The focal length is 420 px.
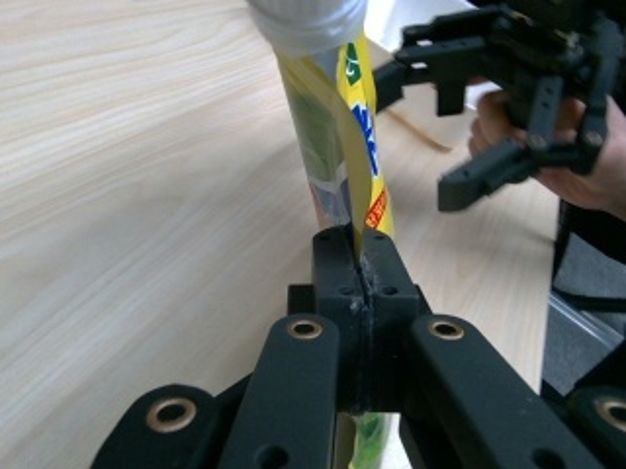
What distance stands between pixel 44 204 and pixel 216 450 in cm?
19.6

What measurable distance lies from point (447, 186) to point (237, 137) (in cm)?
16.6

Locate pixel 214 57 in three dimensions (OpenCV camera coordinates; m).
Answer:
(-0.083, -0.149, 0.354)

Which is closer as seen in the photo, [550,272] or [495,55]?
[495,55]

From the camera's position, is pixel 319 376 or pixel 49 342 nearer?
pixel 319 376

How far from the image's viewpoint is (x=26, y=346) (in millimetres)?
163

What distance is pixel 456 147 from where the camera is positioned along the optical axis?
16.75 inches

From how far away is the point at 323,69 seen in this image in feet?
0.317

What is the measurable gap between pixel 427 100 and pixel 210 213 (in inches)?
9.44

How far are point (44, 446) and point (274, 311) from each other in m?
0.109

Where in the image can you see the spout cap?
[308,22]

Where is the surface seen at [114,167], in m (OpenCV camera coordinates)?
(-0.112, -0.038, 0.237)

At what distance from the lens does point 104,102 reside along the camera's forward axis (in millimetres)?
267

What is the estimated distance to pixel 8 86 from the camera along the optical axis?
0.801 ft

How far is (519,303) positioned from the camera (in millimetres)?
303

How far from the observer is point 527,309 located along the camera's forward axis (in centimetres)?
30.2

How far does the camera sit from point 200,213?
0.788ft

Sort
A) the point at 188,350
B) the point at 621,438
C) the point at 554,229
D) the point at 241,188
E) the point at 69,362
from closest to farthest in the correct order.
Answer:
1. the point at 621,438
2. the point at 69,362
3. the point at 188,350
4. the point at 241,188
5. the point at 554,229
